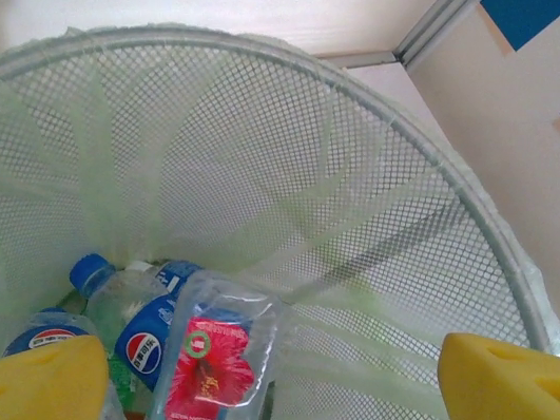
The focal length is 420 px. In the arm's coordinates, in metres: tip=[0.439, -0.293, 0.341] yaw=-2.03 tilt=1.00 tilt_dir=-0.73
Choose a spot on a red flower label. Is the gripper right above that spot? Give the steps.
Red flower label: at (207, 371)
Going straight down, the gripper lands at: (171, 394)
Offset right in the image ≈ 0.015 m
Offset up in the image ≈ 0.011 m
Image right, in the arm's axes = (cos(yaw), sin(yaw)) = (cos(-2.03), sin(-2.03)) = (-0.443, -0.896)
Image up, in the arm's axes = (-sin(yaw), cos(yaw)) = (0.896, -0.443)
Move = offset right * image right + offset up * image up = 0.015 * (-0.443, -0.896) + 0.011 * (0.896, -0.443) = (0.003, -0.018) m
Goal = tip + move = (0.439, -0.293) + (0.003, -0.018) = (0.442, -0.311) m
Distance to move = sqrt(0.003^2 + (-0.018)^2) = 0.018 m
Lined up (within 0.02 m)? 0.018 < 0.02, so yes
